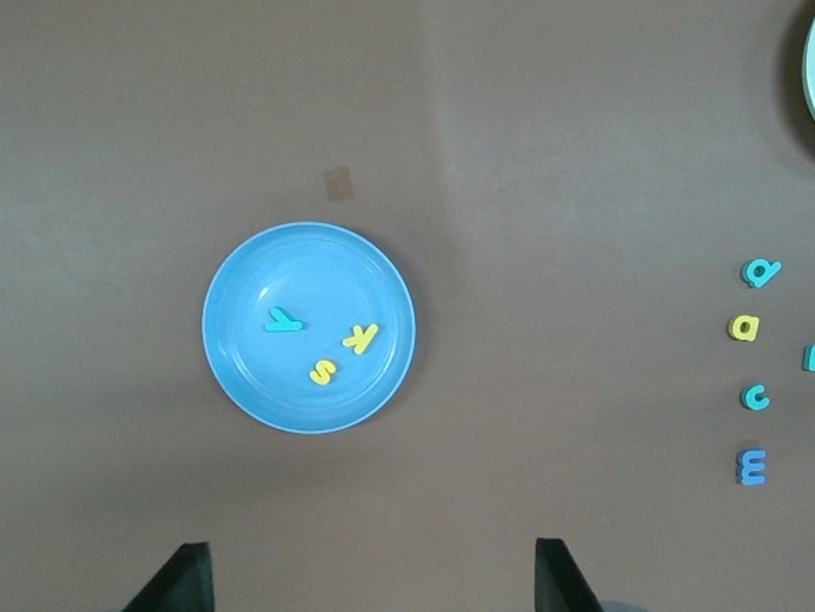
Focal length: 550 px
Where's the blue plate seen at (243,358) relative to the claw, left or right?

left

To have my jaws aim straight at the blue plate seen at (243,358), which way in my camera view: up or down?

up

if the hand moves 60cm straight ahead, does it still fall short of the blue plate seen at (243,358)

no

